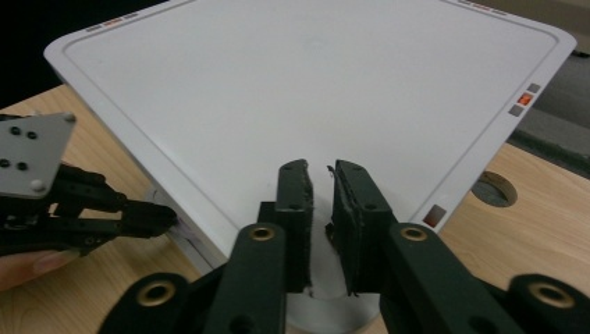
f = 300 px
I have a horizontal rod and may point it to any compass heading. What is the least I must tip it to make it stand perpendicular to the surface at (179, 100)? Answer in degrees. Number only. 89
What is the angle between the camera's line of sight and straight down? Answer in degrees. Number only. 40
